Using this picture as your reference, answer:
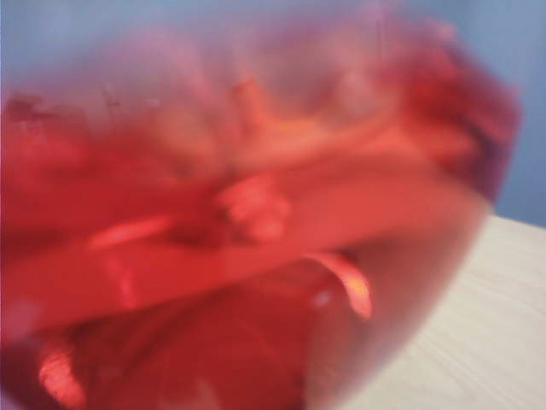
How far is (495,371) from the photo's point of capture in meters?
0.368

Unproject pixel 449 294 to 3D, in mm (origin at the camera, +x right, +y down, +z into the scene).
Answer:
(218, 115, 496)

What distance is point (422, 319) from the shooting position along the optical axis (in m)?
0.456

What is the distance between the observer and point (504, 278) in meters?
0.512

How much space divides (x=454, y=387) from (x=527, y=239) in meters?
0.351

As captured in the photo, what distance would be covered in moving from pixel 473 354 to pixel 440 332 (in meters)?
0.042

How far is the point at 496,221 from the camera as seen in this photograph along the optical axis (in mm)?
679

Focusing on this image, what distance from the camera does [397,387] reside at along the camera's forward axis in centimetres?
36.7

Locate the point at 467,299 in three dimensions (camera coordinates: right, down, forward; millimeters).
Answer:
(232, 117, 479)

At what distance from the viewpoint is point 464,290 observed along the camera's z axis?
497 mm

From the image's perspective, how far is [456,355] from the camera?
394 millimetres

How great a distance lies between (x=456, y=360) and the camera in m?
0.388

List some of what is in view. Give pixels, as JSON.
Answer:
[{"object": "red liquid", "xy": [213, 256]}]
